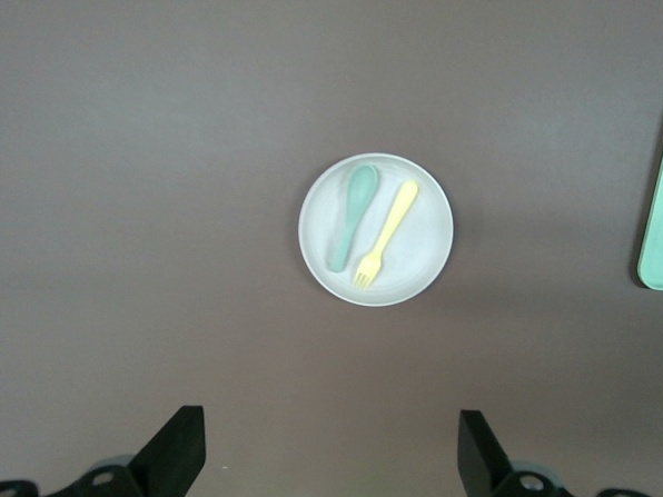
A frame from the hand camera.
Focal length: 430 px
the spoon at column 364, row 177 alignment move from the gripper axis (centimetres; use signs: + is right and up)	(+1.6, +14.9)
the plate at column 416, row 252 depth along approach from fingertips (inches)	16.9
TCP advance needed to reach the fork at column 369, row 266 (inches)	16.7
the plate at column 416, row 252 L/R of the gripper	right
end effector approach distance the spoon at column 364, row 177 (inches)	16.0
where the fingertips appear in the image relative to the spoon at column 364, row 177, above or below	below
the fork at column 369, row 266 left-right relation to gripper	right
